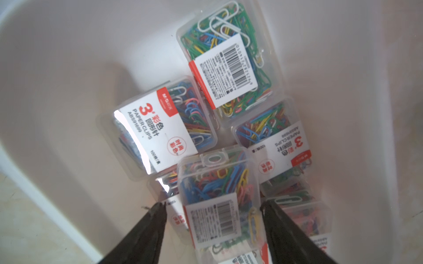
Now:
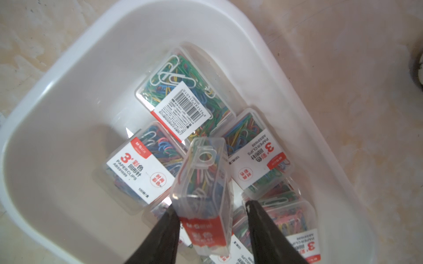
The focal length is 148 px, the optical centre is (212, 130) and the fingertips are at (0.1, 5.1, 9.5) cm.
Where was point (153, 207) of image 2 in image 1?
[160, 178]
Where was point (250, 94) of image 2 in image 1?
[294, 77]
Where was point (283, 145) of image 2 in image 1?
[312, 142]
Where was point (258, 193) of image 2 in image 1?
[272, 189]
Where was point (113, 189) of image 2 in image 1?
[117, 145]
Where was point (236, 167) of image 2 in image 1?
[259, 157]
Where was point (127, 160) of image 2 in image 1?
[146, 112]
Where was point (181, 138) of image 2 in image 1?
[216, 104]
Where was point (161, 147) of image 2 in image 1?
[189, 109]
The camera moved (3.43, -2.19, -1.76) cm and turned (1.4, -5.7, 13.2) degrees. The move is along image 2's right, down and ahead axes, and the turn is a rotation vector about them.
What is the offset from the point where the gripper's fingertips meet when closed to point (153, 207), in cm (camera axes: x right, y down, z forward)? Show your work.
In image 1: (160, 178)
Lens distortion: small
With the camera's turn undone = (160, 178) rotated by (-1.4, 5.7, -13.2) degrees = (188, 190)
Parallax in x = 188 - 153 = 35 px
Pixels from centre = 188 - 212 = -24 px
Depth = (focal length · move right - pixels from centre · move ahead) / parallax = (148 · 3.43 - (-24) · (-1.76)) / 35 = (507.64 - 42.24) / 35 = 465.4 / 35 = 13.3 cm
Right of the camera ≈ -5.3 cm
Down from the camera ≈ 6.5 cm
Offset = (right, down, depth) - fingertips = (-5.3, 6.5, 13.3) - (0.1, 5.1, 9.5) = (-5.4, 1.4, 3.8) cm
Would the fingertips close on that exact spot? no
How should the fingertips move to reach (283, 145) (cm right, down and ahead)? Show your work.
In image 1: (312, 142)
Lens distortion: small
With the camera's turn undone = (312, 142) rotated by (-1.4, 5.7, -13.2) degrees = (336, 120)
Parallax in x = 336 - 283 = 53 px
Pixels from centre = 336 - 212 = 124 px
Depth = (focal length · move right - pixels from centre · move ahead) / parallax = (148 · 3.43 - 124 · (-1.76)) / 53 = (507.64 - (-218.24)) / 53 = 725.88 / 53 = 13.7 cm
Right of the camera = (x - centre x) · depth / focal length = (283 - 212) · 13.7 / 148 = 6.6 cm
Down from the camera = (y - centre y) · depth / focal length = (145 - 130) · 13.7 / 148 = 1.4 cm
Offset = (right, down, depth) - fingertips = (6.6, 1.4, 13.7) - (0.1, 5.1, 9.5) = (6.5, -3.7, 4.2) cm
Would the fingertips close on that exact spot? no
